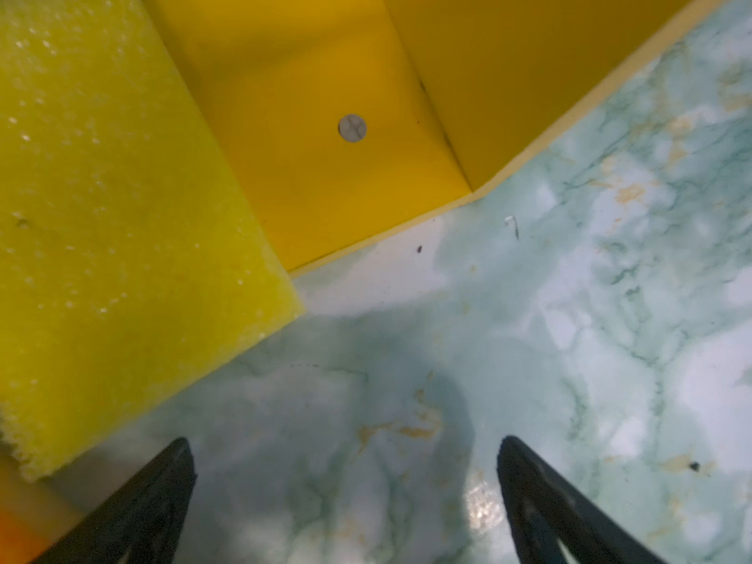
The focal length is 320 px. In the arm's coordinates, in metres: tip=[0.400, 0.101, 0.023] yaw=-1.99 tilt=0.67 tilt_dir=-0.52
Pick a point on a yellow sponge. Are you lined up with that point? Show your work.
Yellow sponge: at (111, 278)
Spot straight below the gripper: (332, 444)
Gap right in the image ≈ -0.056 m
Gap up in the image ≈ 0.045 m
Image right, in the arm's axes = (cos(yaw), sin(yaw)) = (cos(-1.99), sin(-1.99)) = (-0.407, -0.913)
Image up, in the arm's axes = (-sin(yaw), cos(yaw)) = (0.913, -0.407)
Move = gap right × image right + gap up × image up = -0.056 × (-0.407, -0.913) + 0.045 × (0.913, -0.407) = (0.064, 0.033) m
New position = tip + move = (0.400, 0.101) + (0.064, 0.033) = (0.464, 0.134) m
Distance to move = √(0.064² + 0.033²) = 0.072 m
Lined up (within 0.02 m)? 0.072 ≥ 0.02, so no
